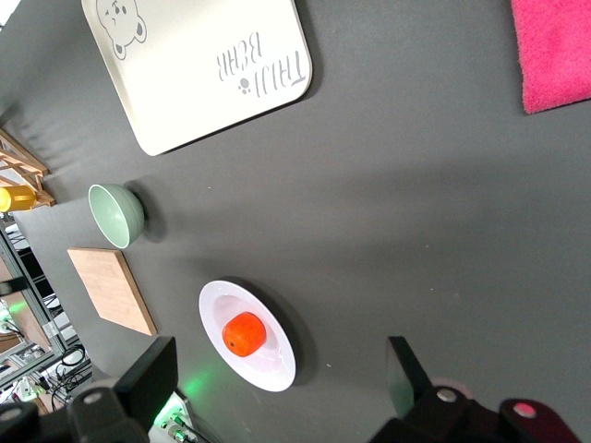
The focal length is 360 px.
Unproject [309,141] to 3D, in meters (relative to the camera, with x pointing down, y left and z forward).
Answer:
(-0.093, -0.013, 0.412)

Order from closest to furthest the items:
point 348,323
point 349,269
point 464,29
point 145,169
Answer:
point 464,29 < point 349,269 < point 348,323 < point 145,169

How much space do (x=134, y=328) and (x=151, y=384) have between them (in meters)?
0.968

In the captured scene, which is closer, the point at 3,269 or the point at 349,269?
the point at 349,269

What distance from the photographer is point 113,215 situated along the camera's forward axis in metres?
0.727

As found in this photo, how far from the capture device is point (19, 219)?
1291mm

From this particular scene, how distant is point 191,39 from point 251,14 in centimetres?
10.9

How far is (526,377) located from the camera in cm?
36.6

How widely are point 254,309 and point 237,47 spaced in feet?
1.275

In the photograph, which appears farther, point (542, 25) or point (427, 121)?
point (427, 121)

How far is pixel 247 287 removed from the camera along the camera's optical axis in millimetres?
600

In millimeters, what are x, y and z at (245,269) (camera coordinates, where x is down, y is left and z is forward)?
(77, 87, 583)

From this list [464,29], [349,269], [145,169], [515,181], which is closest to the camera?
[464,29]

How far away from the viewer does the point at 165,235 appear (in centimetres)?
69.8

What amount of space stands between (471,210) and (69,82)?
0.750m

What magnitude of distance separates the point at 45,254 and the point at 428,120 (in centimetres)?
141.2

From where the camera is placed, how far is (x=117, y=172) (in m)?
0.712

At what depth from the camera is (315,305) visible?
0.517 metres

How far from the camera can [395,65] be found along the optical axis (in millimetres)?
324

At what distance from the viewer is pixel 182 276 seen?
0.721 m

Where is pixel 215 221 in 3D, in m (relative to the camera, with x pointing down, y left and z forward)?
(-0.001, 0.135, 0.582)

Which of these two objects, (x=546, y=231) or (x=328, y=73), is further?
(x=328, y=73)

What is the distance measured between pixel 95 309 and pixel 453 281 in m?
1.179
